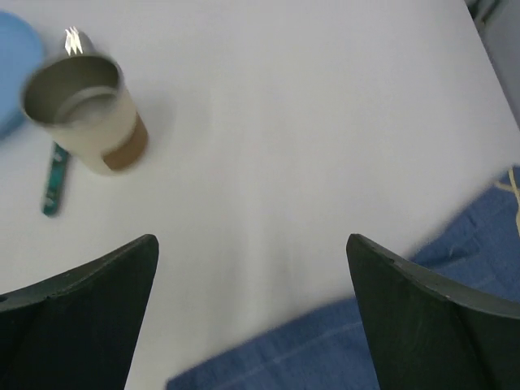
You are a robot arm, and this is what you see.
Prompt: How far must you still advance to be level with the light blue plate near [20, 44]?
Response: Roughly 29.6 cm.

Prompt: Which direction, left or right, aligns the end effector with the cloth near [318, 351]?
Response: Right.

Prompt: In 3D, how far are the fingertips from the cup?
Response: Roughly 22.3 cm.

Prompt: Is the light blue plate left or right of the robot hand?
Response: Left.

